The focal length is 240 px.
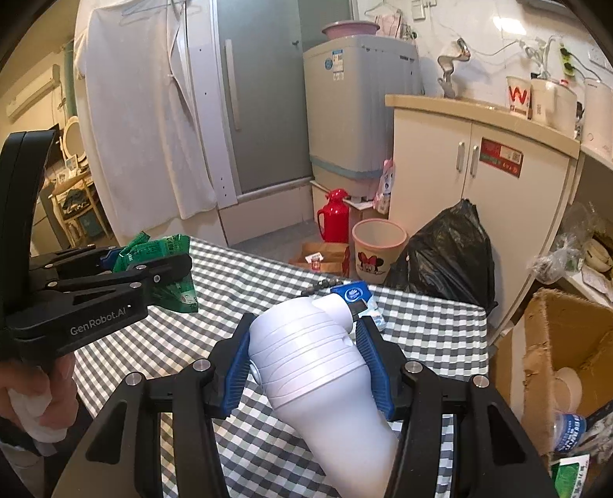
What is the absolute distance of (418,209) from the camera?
0.881 m

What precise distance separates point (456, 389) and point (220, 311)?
1.066 feet

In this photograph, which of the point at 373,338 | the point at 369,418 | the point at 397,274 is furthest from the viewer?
the point at 397,274

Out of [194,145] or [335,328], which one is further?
[194,145]

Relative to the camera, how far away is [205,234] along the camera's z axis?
1.282 meters

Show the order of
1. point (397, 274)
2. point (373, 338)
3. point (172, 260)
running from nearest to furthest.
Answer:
point (373, 338)
point (172, 260)
point (397, 274)

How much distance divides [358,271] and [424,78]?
3.468 ft

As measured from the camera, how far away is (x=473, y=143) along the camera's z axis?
1.821 feet

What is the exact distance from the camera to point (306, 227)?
152.5 centimetres

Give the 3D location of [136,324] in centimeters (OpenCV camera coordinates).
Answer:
(-27.7, 12.1, 30.8)

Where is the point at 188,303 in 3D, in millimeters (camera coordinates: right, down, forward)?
(-87, 40, 160)

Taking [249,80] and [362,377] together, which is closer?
[362,377]

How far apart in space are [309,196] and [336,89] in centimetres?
73.2

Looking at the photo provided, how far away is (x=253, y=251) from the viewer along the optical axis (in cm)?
136.0

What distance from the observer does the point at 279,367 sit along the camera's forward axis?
3.02 inches

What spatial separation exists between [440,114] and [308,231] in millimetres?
1025

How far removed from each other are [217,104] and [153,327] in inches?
43.47

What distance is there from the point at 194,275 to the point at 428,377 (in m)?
0.416

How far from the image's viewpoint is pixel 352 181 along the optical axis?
105.7 cm

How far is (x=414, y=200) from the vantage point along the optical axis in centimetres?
88.8

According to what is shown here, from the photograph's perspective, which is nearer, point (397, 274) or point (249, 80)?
point (397, 274)

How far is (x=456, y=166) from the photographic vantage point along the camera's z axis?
64.1 centimetres

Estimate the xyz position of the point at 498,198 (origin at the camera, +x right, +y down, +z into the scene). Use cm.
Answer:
(57.6, -16.0, 54.4)
